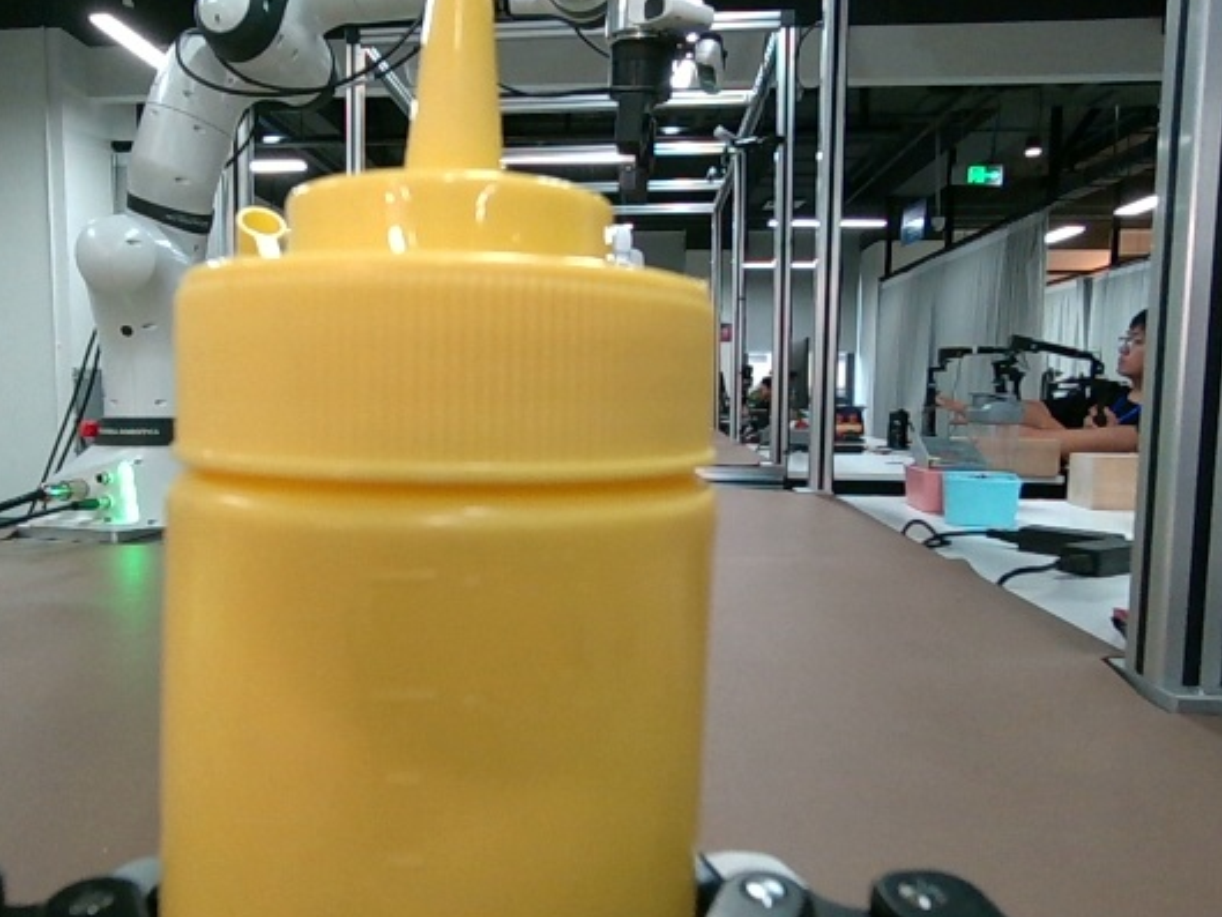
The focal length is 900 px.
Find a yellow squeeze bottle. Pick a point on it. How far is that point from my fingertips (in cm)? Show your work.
Where the fingertips would meet: at (485, 802), depth ~ 16.4 cm
Yellow squeeze bottle: at (437, 606), depth ~ 7.8 cm
Forward = object depth - fingertip depth = 7.8 - 16.4 = -8.6 cm
Right of the fingertips ~ 0.2 cm
Down from the fingertips ~ -4.8 cm
Distance = sqrt(forward**2 + right**2 + down**2) = sqrt((-8.6)**2 + 0.2**2 + (-4.8)**2) = 9.9 cm
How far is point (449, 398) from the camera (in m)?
0.078
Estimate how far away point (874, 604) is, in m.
0.784
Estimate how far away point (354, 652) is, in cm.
7.9
